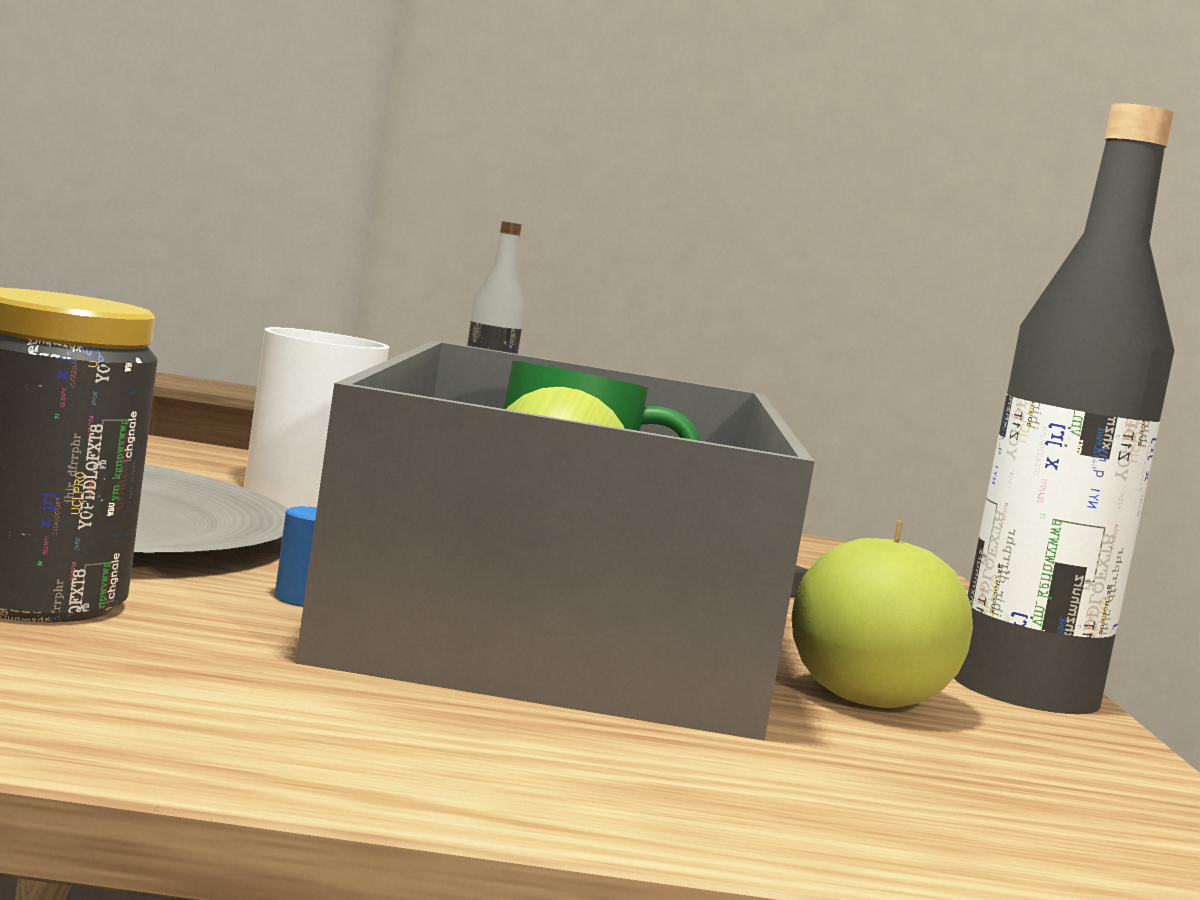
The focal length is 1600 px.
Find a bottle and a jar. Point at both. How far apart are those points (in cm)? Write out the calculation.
Bottle: pixel (1076, 447), depth ≈ 77.8 cm
Jar: pixel (70, 451), depth ≈ 65.9 cm
Offset in the image plane ≈ 45.1 cm
Depth offset = 77.8 − 65.9 = 11.9 cm
Total distance = √(offset in the image plane² + depth offset²) = √(45.1² + 11.9²) = 46.6 cm
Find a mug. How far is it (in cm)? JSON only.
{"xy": [299, 408], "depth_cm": 98.8}
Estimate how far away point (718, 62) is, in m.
3.888
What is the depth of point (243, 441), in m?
2.400
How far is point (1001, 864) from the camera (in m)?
0.568
